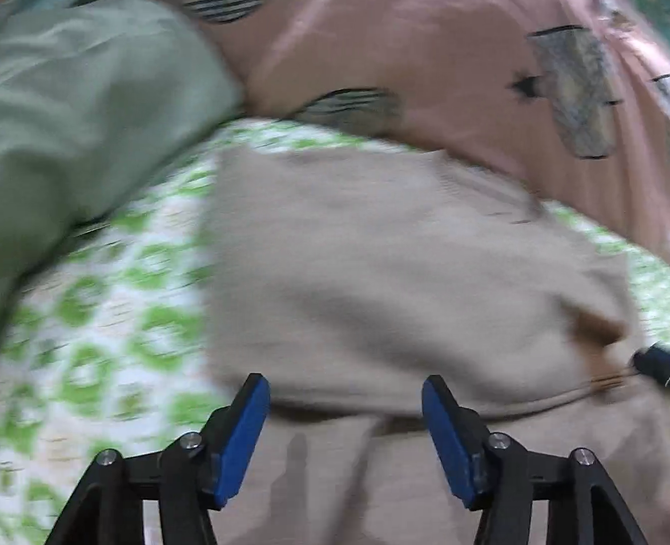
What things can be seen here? A beige-grey garment, a green-and-white patterned sheet, a green pillow or cushion, pinkish-brown patterned fabric, black-and-blue gripper fingers and a dark object at the right edge.
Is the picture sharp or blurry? It is somewhat blurry, especially on the fabrics, while the gripper fingers look clearer.
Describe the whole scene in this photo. A beige-grey garment, partly folded, lies on a green-and-white patterned sheet. A plain green pillow or cushion is at the upper left, and pinkish-brown patterned fabric is bunched along the top. Black gripper fingers with blue pads reach in from the bottom, and part of another dark object shows at the right edge.
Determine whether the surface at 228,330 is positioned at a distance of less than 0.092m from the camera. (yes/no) No.
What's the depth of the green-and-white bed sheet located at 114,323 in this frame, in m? Roughly 0.171m.
